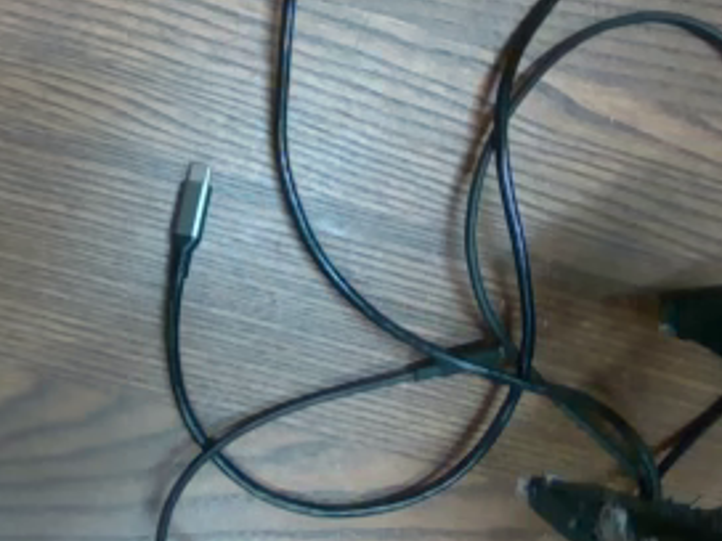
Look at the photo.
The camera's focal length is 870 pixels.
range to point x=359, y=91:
33.3 centimetres
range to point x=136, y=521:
32.2 centimetres
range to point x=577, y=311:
36.5 centimetres
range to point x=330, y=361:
33.8 centimetres
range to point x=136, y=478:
32.1 centimetres
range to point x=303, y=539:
34.1 centimetres
